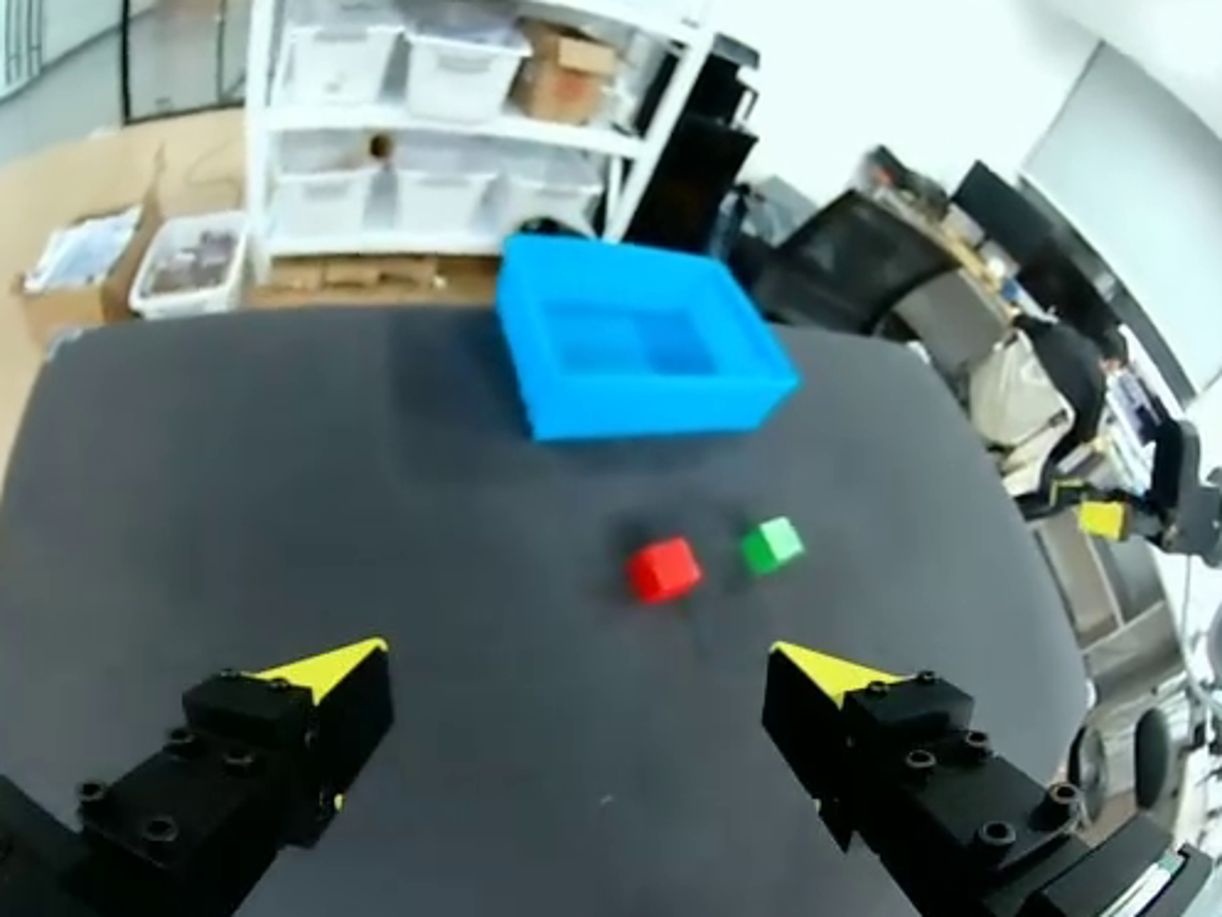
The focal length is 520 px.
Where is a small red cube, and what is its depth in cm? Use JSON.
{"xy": [662, 571], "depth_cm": 31.4}
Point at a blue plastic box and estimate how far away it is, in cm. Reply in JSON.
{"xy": [630, 338], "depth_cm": 48.1}
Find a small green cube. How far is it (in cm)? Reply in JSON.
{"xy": [770, 544], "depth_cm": 35.7}
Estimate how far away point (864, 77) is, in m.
1.643
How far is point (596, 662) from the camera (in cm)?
29.5
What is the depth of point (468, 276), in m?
1.601
